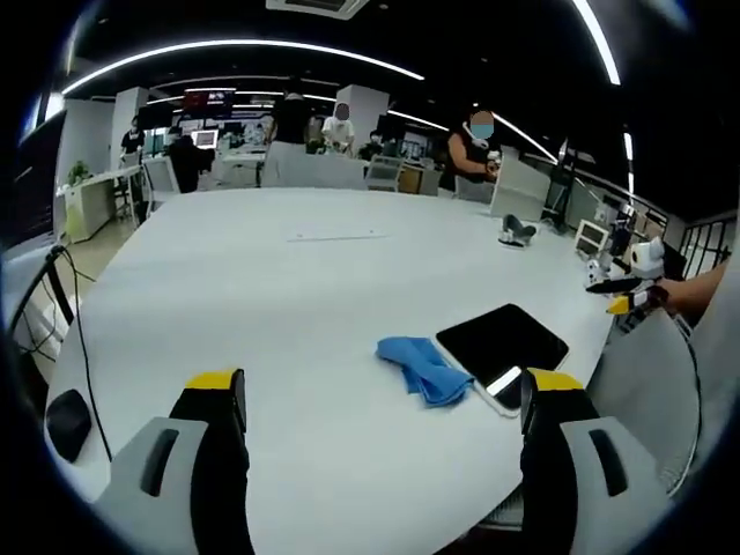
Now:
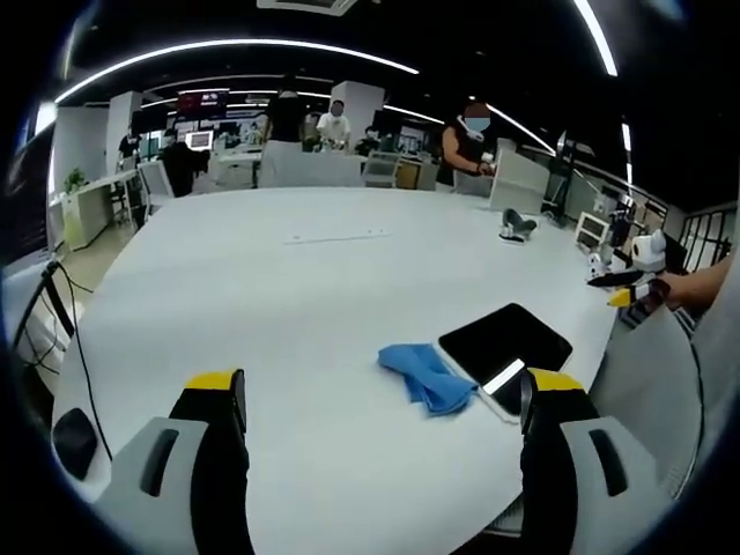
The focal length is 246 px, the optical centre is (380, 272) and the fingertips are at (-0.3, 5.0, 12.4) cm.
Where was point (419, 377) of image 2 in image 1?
[416, 368]
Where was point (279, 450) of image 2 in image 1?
[277, 442]
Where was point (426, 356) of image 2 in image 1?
[424, 350]
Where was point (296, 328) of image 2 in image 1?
[296, 322]
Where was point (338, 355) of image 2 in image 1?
[337, 347]
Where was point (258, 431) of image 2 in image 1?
[258, 428]
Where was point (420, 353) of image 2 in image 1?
[418, 346]
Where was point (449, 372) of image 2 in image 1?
[445, 365]
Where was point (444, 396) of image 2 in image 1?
[441, 387]
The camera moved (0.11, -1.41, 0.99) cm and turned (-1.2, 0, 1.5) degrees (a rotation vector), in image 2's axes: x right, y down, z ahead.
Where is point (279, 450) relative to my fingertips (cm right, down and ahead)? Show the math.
Same point in image 1: (277, 442)
Lens distortion: too large to triangulate
Depth ≈ 17.3 cm
Right of the camera ≈ -9.6 cm
Down from the camera ≈ 16.9 cm
Offset = (right, down, depth) - fingertips = (-9.6, 16.9, 17.3) - (-0.3, 5.0, 12.4) = (-9.3, 11.9, 4.9) cm
Between the fingers? no
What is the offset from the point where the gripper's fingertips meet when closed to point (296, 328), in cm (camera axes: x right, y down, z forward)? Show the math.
Same point in image 1: (296, 322)
Lens distortion: too large to triangulate
Depth ≈ 32.2 cm
Right of the camera ≈ -11.6 cm
Down from the camera ≈ 7.9 cm
Offset = (right, down, depth) - fingertips = (-11.6, 7.9, 32.2) - (-0.3, 5.0, 12.4) = (-11.3, 2.9, 19.8) cm
Between the fingers? no
